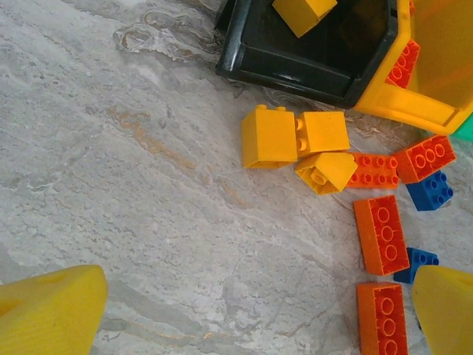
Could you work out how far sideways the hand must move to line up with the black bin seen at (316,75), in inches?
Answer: 1.7 in right
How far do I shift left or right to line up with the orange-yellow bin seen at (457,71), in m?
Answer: 0.193 m right
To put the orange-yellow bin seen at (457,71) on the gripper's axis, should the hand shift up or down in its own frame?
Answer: Up
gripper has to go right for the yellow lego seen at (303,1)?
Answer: Yes
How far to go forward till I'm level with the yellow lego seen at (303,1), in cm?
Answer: 22.0 cm
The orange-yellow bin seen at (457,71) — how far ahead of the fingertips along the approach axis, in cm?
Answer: 24.0 cm
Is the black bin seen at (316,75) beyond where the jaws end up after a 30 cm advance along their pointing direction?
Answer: No
